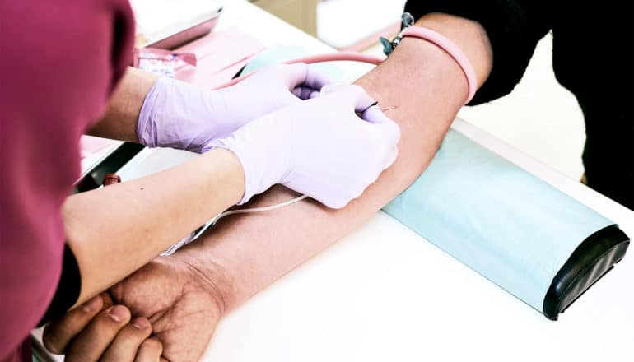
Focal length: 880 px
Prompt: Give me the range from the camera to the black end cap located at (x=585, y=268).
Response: 824 millimeters

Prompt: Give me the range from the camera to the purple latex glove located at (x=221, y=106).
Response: 896 millimeters

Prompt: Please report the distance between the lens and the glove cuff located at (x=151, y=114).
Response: 887 millimeters

